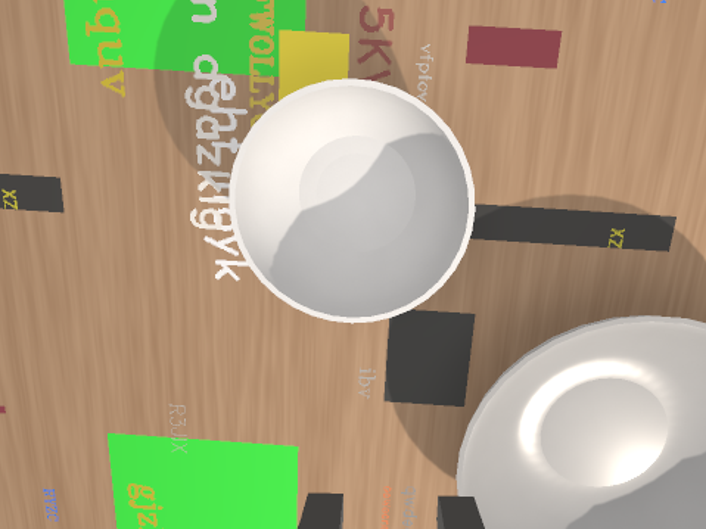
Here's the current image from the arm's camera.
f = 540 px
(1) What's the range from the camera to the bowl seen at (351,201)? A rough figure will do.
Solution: Looks like 29 cm.
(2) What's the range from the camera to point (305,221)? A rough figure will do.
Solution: Looks like 30 cm.
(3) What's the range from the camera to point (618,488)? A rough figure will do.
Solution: Looks like 33 cm.
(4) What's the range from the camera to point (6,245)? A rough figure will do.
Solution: Looks like 32 cm.
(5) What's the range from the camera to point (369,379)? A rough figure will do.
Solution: Looks like 33 cm.
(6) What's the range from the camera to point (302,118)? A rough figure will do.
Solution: Looks like 27 cm.
